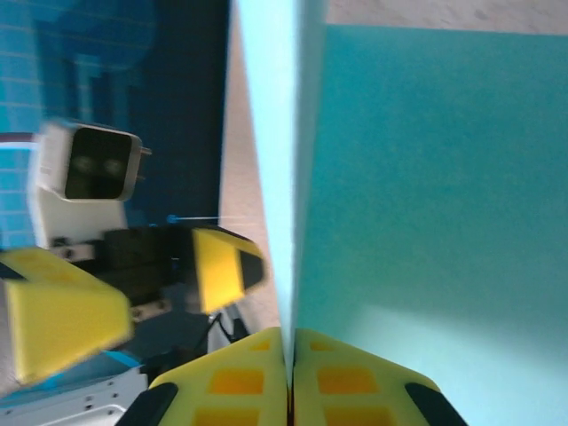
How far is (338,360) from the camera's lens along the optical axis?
0.071 metres

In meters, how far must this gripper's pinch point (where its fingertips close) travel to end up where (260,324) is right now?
0.425

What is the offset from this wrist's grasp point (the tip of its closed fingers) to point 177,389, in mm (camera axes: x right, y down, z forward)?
(-20, -4, -32)

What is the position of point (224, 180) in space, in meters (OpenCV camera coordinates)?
(-0.117, -0.069, 0.665)

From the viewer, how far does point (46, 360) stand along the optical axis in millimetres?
118

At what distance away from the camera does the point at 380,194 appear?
18.9 centimetres

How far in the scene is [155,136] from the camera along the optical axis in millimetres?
649

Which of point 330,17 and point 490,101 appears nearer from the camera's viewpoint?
point 490,101

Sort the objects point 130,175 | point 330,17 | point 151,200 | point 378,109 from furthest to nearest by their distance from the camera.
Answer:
point 151,200
point 330,17
point 130,175
point 378,109

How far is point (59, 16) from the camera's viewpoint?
0.541 m

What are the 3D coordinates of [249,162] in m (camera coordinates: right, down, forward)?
(-0.053, -0.080, 0.519)

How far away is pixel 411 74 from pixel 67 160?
188 mm

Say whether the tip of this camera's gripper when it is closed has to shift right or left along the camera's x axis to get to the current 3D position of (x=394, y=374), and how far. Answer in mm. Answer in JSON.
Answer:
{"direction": "right", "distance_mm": 19}

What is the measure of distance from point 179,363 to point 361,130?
0.404 metres

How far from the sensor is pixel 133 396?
0.421m

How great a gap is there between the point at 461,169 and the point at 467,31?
0.070m

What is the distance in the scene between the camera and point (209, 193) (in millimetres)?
721

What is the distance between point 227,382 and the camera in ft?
0.225

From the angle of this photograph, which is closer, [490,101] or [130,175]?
[490,101]

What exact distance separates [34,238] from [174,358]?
1.166 feet

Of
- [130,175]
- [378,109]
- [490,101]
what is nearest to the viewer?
[490,101]

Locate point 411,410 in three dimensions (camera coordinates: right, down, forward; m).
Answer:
(0.020, 0.031, 0.054)

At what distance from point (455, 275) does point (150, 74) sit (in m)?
0.617

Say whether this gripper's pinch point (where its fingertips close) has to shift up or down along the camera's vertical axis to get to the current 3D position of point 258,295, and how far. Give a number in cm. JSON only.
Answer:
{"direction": "down", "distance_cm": 7.9}

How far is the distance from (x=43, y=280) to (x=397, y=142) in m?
0.172

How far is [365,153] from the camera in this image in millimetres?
192

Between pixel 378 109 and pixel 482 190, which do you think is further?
pixel 378 109
